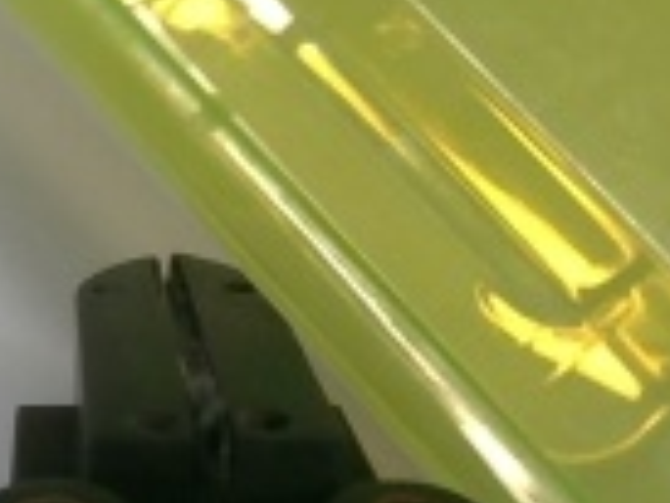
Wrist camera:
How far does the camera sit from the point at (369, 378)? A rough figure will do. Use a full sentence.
The point at (369, 378) appears at a camera distance of 0.16 meters.

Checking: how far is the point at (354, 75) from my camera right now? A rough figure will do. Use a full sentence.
The camera is separated from the point at (354, 75) by 0.17 meters.

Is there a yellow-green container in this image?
yes

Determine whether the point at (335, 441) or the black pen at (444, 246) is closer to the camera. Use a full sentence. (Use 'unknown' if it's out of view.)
unknown

